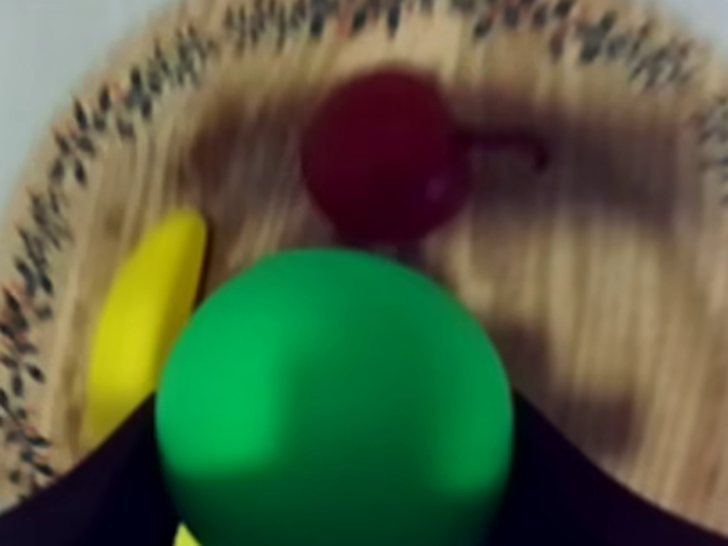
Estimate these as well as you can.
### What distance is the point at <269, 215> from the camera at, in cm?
23.1 centimeters.

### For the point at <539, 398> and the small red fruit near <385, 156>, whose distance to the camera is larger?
The point at <539, 398>.

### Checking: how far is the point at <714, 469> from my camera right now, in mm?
195 millimeters.

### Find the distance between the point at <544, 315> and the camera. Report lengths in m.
0.212 meters.

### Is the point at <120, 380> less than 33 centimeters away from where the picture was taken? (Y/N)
Y.

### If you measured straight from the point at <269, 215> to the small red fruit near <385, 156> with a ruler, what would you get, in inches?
2.5 inches.

